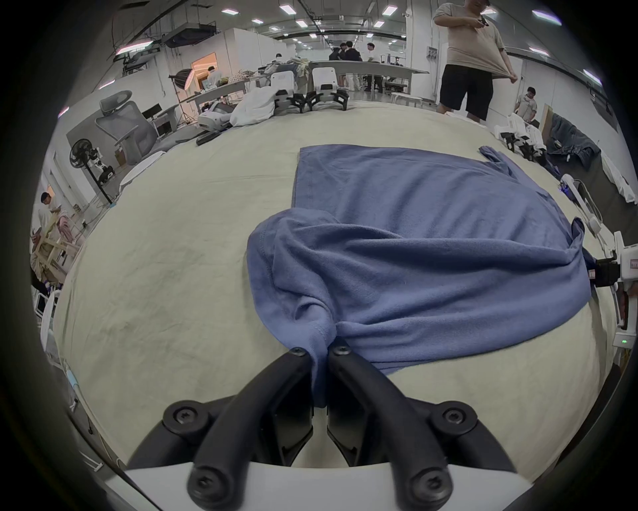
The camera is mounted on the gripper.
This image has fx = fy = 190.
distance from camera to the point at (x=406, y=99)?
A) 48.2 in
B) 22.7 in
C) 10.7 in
A
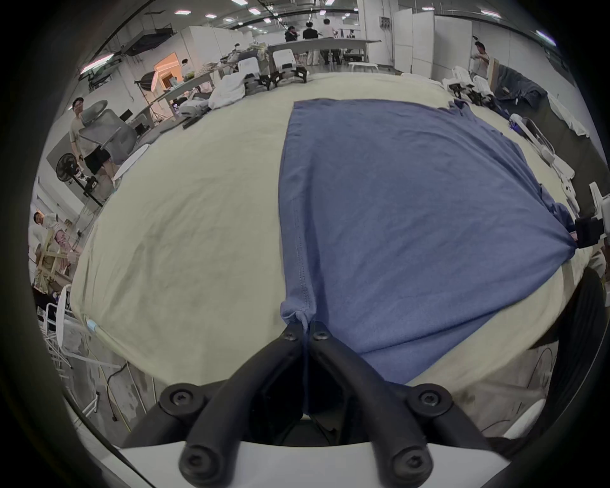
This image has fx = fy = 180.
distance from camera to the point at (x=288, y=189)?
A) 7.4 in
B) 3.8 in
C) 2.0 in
A
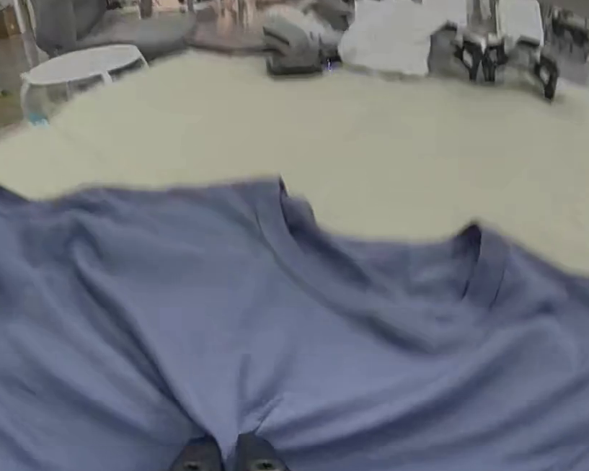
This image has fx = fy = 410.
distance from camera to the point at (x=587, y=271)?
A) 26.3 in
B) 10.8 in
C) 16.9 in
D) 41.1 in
B
